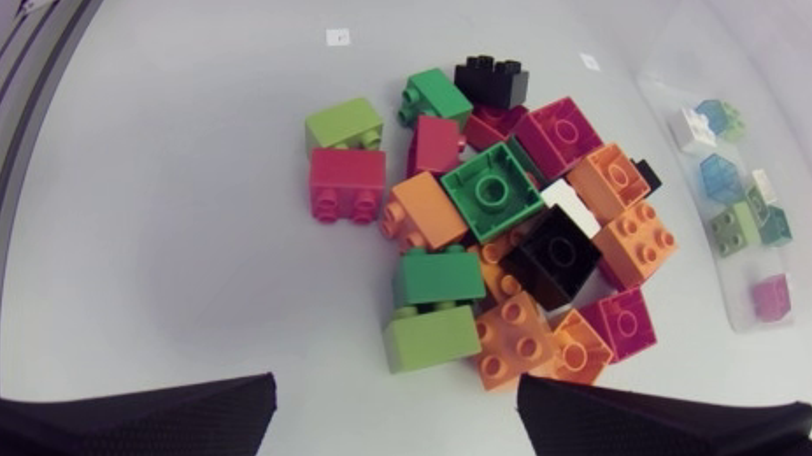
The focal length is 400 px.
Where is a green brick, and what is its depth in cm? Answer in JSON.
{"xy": [430, 339], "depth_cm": 14.7}
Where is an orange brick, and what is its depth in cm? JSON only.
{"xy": [423, 221], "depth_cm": 15.9}
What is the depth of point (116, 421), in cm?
4.5
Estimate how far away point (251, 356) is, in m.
0.164
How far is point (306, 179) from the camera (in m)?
0.191
